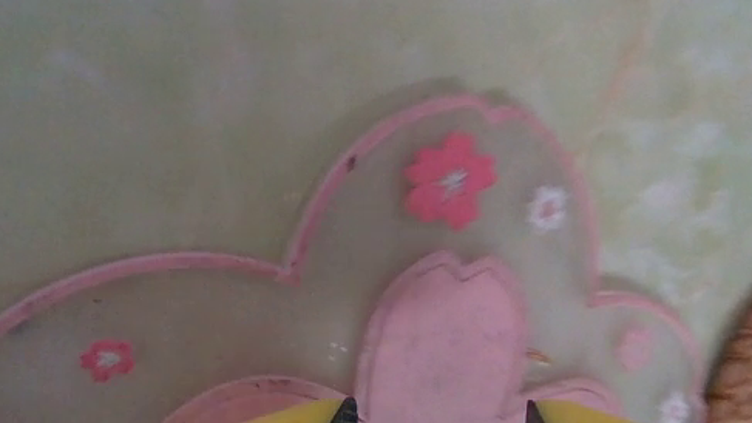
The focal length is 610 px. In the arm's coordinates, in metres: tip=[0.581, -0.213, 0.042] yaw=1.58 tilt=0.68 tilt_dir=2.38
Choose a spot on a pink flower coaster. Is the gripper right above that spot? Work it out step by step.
Pink flower coaster: at (448, 178)
Where the gripper would land: (391, 359)
Gap right in the image ≈ 0.011 m
Gap up in the image ≈ 0.033 m
Image right, in the arm's axes = (cos(yaw), sin(yaw)) = (cos(1.58), sin(1.58)) = (-0.009, 1.000)
Image up, in the arm's axes = (-sin(yaw), cos(yaw)) = (-1.000, -0.009)
Move = gap right · image right + gap up · image up = 0.011 · (-0.009, 1.000) + 0.033 · (-1.000, -0.009) = (-0.033, 0.011) m
Target = tip + move = (0.581, -0.213) + (-0.033, 0.011) = (0.548, -0.202) m
Length of the move = √((-0.033)² + 0.011²) = 0.035 m
Lined up (within 0.02 m)? 0.035 ≥ 0.02, so no
